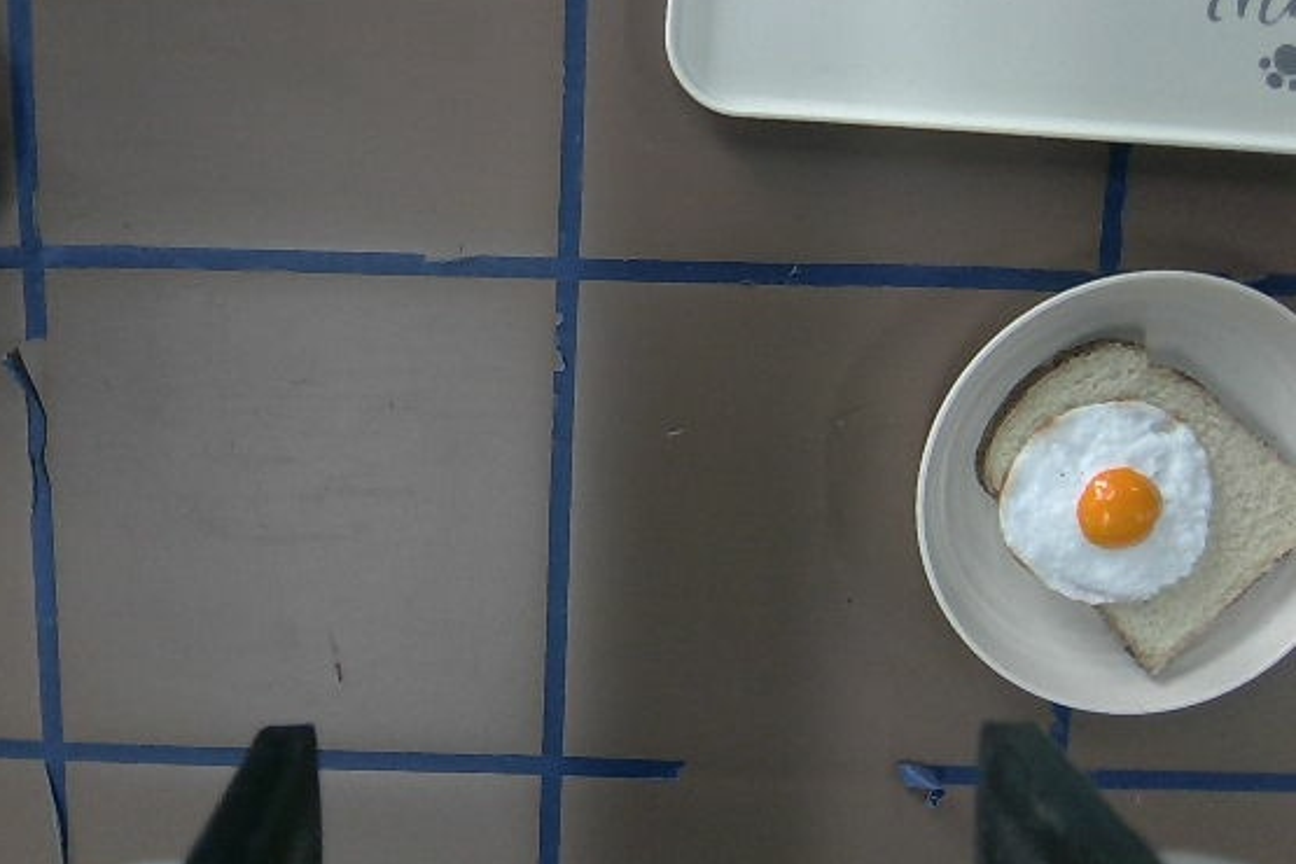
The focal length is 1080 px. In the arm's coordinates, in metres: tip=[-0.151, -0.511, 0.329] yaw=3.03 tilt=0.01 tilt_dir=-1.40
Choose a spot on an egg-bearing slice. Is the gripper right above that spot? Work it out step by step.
Egg-bearing slice: at (1105, 498)
Where the gripper would land: (590, 413)
Offset right in the image ≈ 0.219 m
Offset up in the image ≈ -0.036 m
Image right, in the arm's axes = (cos(yaw), sin(yaw)) = (cos(3.03), sin(3.03)) = (-0.994, 0.111)
Image up, in the arm's axes = (-sin(yaw), cos(yaw)) = (-0.111, -0.994)
Move = offset right · image right + offset up · image up = 0.219 · (-0.994, 0.111) + (-0.036) · (-0.111, -0.994) = (-0.214, 0.060) m
Target = tip + move = (-0.151, -0.511) + (-0.214, 0.060) = (-0.365, -0.451) m
Length of the move = √((-0.214)² + 0.060²) = 0.222 m
Lined up (within 0.02 m)? 0.222 ≥ 0.02, so no
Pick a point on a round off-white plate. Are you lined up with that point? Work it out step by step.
Round off-white plate: at (1206, 325)
Where the gripper would land: (590, 413)
Offset right in the image ≈ 0.269 m
Offset up in the image ≈ 0.036 m
Image right, in the arm's axes = (cos(yaw), sin(yaw)) = (cos(3.03), sin(3.03)) = (-0.994, 0.111)
Image up, in the arm's axes = (-sin(yaw), cos(yaw)) = (-0.111, -0.994)
Move = offset right · image right + offset up · image up = 0.269 · (-0.994, 0.111) + 0.036 · (-0.111, -0.994) = (-0.271, -0.006) m
Target = tip + move = (-0.151, -0.511) + (-0.271, -0.006) = (-0.422, -0.517) m
Length of the move = √((-0.271)² + (-0.006)²) = 0.271 m
Lined up (within 0.02 m)? 0.271 ≥ 0.02, so no
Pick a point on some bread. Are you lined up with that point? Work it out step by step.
Bread: at (1252, 533)
Where the gripper would land: (590, 413)
Offset right in the image ≈ 0.291 m
Offset up in the image ≈ -0.056 m
Image right, in the arm's axes = (cos(yaw), sin(yaw)) = (cos(3.03), sin(3.03)) = (-0.994, 0.111)
Image up, in the arm's axes = (-sin(yaw), cos(yaw)) = (-0.111, -0.994)
Move = offset right · image right + offset up · image up = 0.291 · (-0.994, 0.111) + (-0.056) · (-0.111, -0.994) = (-0.283, 0.088) m
Target = tip + move = (-0.151, -0.511) + (-0.283, 0.088) = (-0.434, -0.423) m
Length of the move = √((-0.283)² + 0.088²) = 0.296 m
Lined up (within 0.02 m)? 0.296 ≥ 0.02, so no
